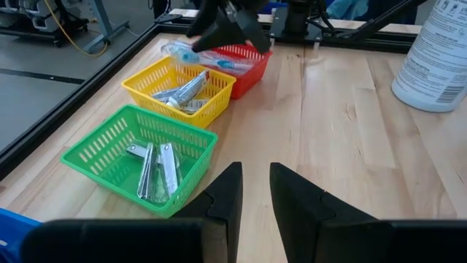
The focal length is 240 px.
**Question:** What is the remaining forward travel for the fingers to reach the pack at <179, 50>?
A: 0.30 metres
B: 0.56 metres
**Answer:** A: 0.30 metres

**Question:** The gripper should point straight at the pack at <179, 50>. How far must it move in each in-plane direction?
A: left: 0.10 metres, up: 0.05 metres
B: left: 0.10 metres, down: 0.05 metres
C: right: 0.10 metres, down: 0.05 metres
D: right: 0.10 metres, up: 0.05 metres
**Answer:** A: left: 0.10 metres, up: 0.05 metres

